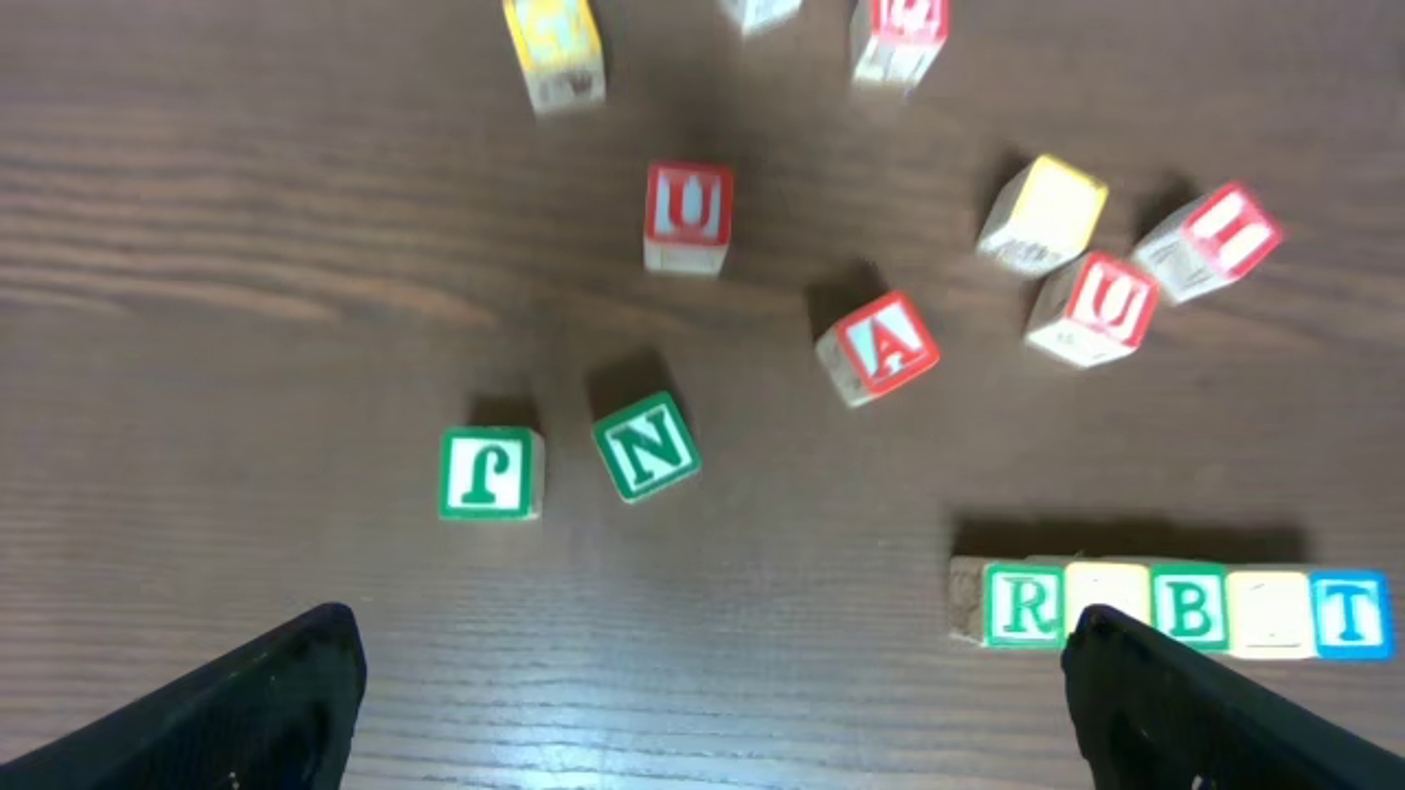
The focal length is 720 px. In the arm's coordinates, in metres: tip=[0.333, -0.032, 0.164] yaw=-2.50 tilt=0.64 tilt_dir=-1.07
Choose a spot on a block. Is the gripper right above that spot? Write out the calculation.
Block: pixel (881, 347)
Going straight down, the gripper lands at: (657, 568)
Offset right in the picture ≈ 0.077 m
Offset up in the picture ≈ 0.078 m
Picture right, in the arm's axes = (cos(yaw), sin(yaw)) = (cos(-2.50), sin(-2.50)) = (-0.801, -0.598)
Picture up, in the arm's axes = (-sin(yaw), cos(yaw)) = (0.598, -0.801)
Move = offset right × picture right + offset up × picture up = 0.077 × (-0.801, -0.598) + 0.078 × (0.598, -0.801) = (-0.015, -0.109) m
Goal = tip + move = (0.333, -0.032) + (-0.015, -0.109) = (0.318, -0.141) m
Length of the move = √((-0.015)² + (-0.109)²) = 0.110 m
Lined up (within 0.02 m)? 0.110 ≥ 0.02, so no
